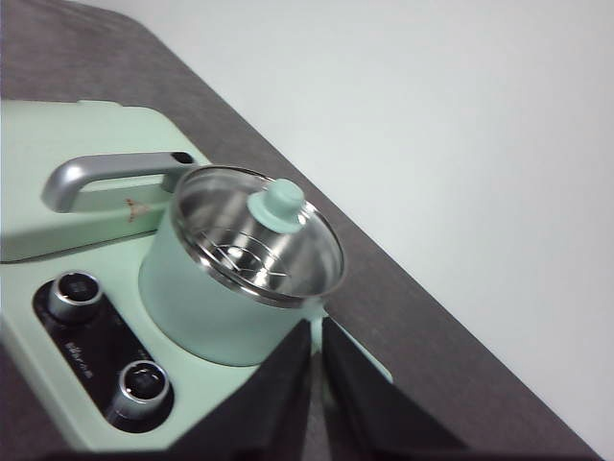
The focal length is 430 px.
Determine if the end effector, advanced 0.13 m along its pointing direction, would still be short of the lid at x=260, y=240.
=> Yes
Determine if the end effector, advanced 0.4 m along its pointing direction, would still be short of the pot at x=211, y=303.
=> No
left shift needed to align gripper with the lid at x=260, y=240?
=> Yes
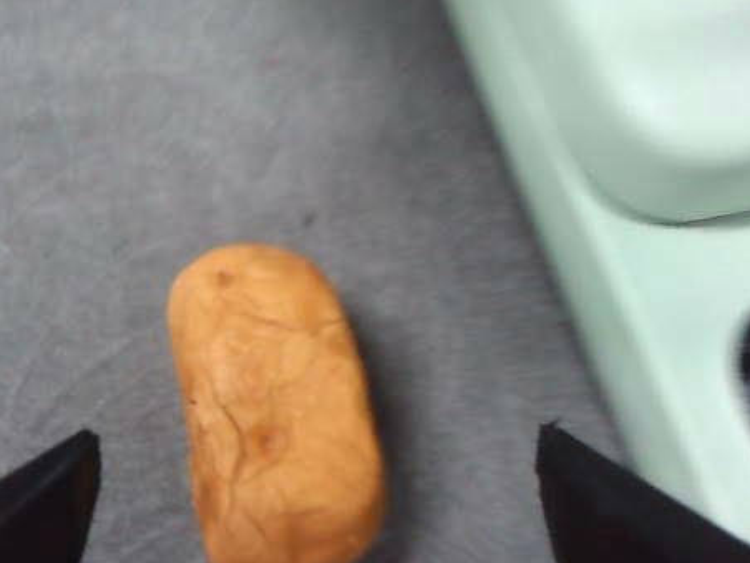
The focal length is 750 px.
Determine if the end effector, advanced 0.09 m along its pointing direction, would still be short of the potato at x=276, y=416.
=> No
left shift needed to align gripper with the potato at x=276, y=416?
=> Yes
